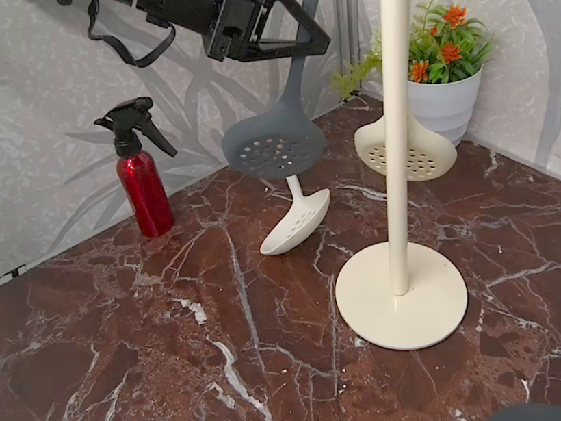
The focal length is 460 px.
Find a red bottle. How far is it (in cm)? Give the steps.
Position in the image: (136, 170)
Opposite edges: (121, 104), (173, 224)
Size in pixels = √((173 − 121)² + (224 − 104)²) = 131 px
Physical size ≈ 17.3 cm
Distance = focal length × physical size ÷ size in pixels = 460 × 17.3 ÷ 131 = 60.7 cm
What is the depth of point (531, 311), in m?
0.47
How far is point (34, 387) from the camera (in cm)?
47.5
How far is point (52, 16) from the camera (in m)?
0.59
